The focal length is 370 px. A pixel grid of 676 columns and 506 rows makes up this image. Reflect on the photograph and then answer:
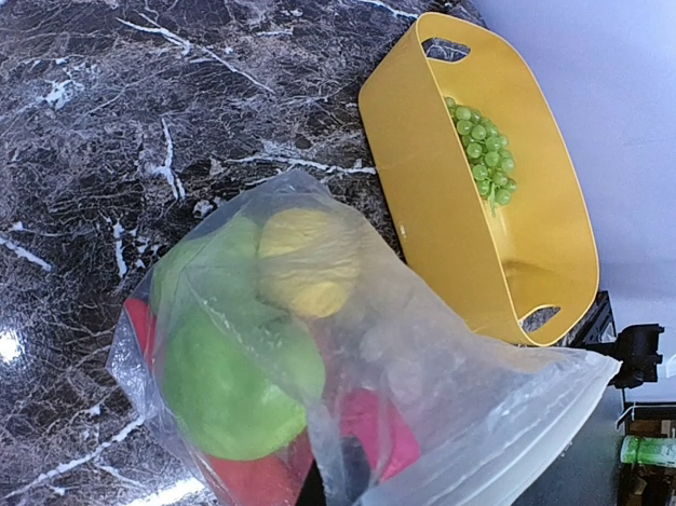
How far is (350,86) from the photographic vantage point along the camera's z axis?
36.6 cm

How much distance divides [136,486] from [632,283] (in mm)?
836

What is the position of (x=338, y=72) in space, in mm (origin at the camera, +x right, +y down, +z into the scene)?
(1, -191, 363)

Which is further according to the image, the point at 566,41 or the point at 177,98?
the point at 566,41

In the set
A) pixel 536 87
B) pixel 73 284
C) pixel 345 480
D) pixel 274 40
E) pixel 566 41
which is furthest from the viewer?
pixel 566 41

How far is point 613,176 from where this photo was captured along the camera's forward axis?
55.8 cm

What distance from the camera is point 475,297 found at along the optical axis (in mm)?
274

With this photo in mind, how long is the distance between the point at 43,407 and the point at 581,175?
2.765 ft

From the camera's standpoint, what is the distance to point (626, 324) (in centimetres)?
60.9

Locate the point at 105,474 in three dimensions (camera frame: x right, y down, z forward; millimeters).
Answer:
(-161, 154, 190)

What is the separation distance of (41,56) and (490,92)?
48.1 cm

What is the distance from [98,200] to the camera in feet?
0.74

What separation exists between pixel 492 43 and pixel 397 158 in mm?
198

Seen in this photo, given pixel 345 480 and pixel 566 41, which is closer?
pixel 345 480

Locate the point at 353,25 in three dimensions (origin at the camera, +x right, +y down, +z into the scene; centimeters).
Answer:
(2.0, -27.7, 39.3)

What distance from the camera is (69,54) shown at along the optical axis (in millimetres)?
224

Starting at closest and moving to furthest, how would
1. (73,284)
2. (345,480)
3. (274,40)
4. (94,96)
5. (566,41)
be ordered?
(345,480)
(73,284)
(94,96)
(274,40)
(566,41)

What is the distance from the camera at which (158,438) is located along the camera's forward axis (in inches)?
8.44

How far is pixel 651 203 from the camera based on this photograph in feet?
1.67

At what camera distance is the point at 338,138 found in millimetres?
344

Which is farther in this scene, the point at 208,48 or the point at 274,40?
the point at 274,40

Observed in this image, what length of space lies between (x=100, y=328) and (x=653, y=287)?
2.786 feet

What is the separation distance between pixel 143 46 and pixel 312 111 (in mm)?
172
